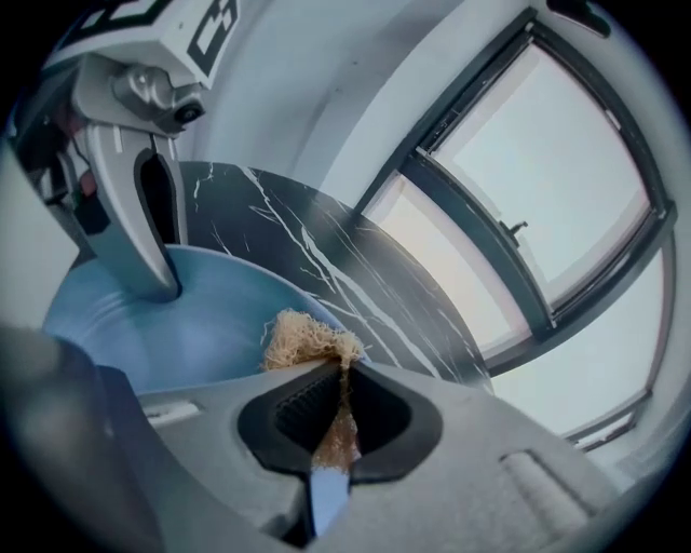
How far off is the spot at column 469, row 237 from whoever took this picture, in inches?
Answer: 18.5 inches
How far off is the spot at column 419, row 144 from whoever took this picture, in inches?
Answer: 16.1 inches
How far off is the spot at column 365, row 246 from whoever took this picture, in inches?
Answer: 10.9 inches
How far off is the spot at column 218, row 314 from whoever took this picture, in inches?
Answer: 3.5 inches
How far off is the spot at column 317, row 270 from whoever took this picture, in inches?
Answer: 7.1 inches
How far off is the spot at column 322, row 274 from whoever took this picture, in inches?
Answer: 7.1 inches
